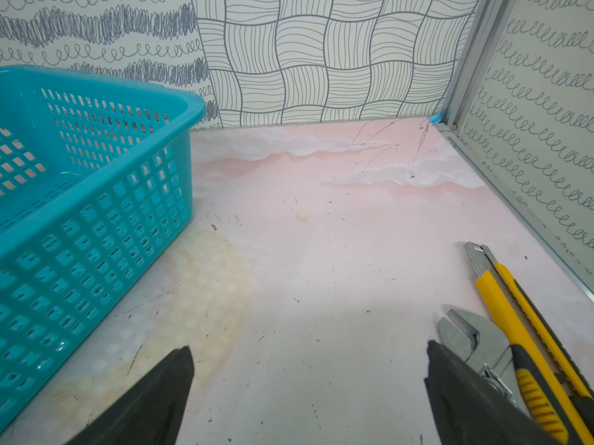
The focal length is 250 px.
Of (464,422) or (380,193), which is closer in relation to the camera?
(464,422)

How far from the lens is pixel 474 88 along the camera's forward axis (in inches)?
15.08

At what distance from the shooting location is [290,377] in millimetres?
167

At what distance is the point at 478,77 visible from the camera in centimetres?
37.3

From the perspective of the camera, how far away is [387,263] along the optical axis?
0.723 ft

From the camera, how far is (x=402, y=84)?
397 millimetres

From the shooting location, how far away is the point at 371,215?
0.258 m

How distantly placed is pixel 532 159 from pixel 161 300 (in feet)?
1.461

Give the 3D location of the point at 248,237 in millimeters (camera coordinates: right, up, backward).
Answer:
(-47, -14, -244)

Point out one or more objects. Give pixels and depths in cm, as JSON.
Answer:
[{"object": "yellow utility knife", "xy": [511, 301], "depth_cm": 17.9}, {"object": "adjustable wrench", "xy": [469, 338], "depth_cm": 16.9}]

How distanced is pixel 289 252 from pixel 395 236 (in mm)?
104

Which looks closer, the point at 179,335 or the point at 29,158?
the point at 179,335

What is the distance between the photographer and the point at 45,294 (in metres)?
0.137

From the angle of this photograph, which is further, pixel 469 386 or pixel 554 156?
pixel 554 156

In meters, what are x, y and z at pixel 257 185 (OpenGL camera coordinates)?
(-0.047, 0.041, -0.296)

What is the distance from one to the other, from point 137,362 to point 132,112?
190mm

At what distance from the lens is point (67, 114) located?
0.254m

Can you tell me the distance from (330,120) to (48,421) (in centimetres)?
44.0
